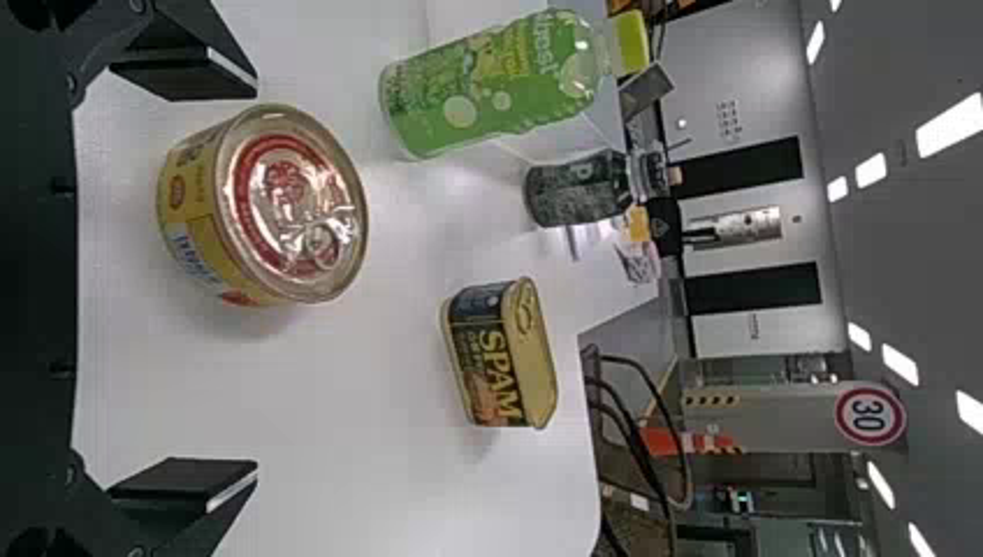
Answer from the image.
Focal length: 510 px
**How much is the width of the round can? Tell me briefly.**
The round can: about 0.076 m.

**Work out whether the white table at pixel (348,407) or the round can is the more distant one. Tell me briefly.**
My answer is the white table.

